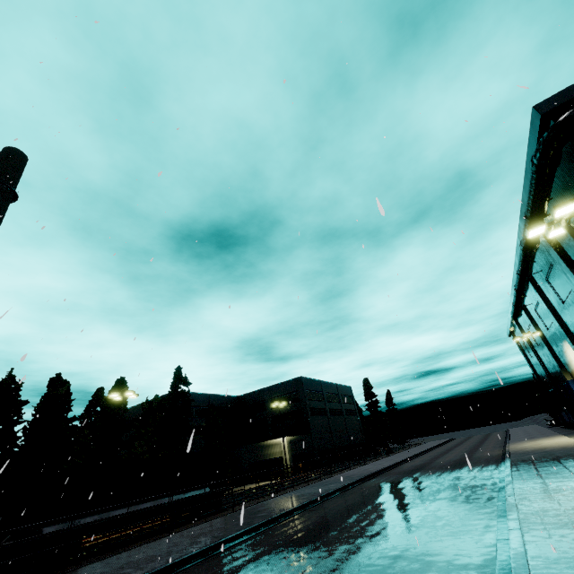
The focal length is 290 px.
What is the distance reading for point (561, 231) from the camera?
1314 centimetres

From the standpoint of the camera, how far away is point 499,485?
48.6 ft

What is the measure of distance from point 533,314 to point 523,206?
70.1ft

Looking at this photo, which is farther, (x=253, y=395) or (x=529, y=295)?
(x=253, y=395)

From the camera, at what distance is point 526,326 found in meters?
40.7

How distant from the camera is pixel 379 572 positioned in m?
7.84

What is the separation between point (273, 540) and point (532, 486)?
38.2 ft

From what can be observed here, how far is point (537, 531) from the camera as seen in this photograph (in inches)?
311

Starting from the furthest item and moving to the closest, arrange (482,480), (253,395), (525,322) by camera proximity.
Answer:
(253,395)
(525,322)
(482,480)

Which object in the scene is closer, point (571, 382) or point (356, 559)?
point (356, 559)

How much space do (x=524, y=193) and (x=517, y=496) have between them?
59.8 ft

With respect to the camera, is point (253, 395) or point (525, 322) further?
point (253, 395)

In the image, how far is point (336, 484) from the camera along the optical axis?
80.8 feet

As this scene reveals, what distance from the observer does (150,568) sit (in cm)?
1094

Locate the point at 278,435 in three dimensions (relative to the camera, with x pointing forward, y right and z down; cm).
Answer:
(5331, -158, 2757)

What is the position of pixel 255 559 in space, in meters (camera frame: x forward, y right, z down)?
(10.71, -1.19, 10.16)

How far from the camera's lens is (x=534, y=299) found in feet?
105

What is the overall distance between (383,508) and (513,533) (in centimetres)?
818

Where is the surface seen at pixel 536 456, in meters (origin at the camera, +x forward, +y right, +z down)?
(20.52, 17.86, 12.08)

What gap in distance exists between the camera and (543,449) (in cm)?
2291

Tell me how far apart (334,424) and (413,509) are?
48.3 m

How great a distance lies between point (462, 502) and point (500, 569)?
792 centimetres

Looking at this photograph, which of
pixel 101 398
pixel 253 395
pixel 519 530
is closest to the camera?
pixel 519 530
